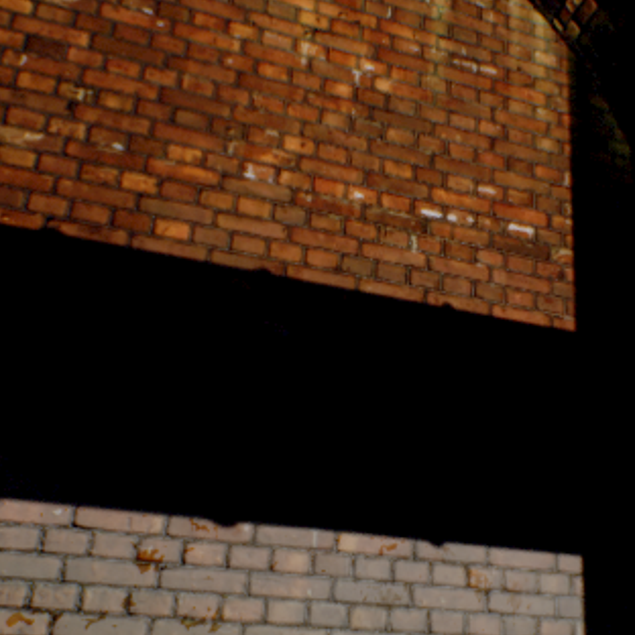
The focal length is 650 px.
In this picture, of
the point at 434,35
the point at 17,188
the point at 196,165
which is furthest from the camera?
the point at 434,35

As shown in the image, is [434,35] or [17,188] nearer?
[17,188]

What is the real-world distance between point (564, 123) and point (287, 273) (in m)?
1.79

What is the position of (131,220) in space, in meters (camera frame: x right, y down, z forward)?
(-0.74, -0.37, 2.81)

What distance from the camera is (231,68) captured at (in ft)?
10.6

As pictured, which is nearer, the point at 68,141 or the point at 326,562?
the point at 326,562

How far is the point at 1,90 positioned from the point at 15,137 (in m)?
0.22

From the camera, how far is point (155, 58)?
124 inches

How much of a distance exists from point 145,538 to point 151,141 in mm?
1663

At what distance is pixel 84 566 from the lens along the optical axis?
2231mm

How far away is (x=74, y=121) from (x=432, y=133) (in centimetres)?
161

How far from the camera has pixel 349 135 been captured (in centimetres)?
320

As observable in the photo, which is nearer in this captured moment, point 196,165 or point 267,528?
point 267,528

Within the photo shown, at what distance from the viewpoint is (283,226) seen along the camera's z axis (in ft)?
9.63

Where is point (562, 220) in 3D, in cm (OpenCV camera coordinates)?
(123, -47, 326)

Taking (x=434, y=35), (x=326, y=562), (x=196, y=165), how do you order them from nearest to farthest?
(x=326, y=562) → (x=196, y=165) → (x=434, y=35)

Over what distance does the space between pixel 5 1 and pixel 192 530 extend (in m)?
2.38

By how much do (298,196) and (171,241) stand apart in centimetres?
59

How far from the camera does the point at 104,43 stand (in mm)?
3137

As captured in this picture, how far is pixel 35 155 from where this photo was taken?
2849mm

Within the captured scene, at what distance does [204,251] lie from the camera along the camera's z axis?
2.82 metres

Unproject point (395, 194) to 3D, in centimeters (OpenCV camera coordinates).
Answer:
(38, -55, 312)

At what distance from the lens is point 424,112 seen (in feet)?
11.0
